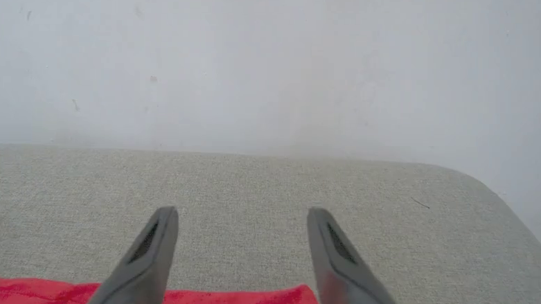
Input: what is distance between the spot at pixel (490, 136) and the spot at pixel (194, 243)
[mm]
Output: ~480 millimetres
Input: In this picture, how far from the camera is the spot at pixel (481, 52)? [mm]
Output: That's 463 millimetres.
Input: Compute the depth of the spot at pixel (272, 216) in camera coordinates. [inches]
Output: The depth is 12.5 inches.
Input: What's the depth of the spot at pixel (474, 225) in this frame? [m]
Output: That's 0.349 metres.
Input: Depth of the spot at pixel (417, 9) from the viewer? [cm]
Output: Around 43.0 centimetres.
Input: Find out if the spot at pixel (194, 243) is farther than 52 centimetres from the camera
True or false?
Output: false
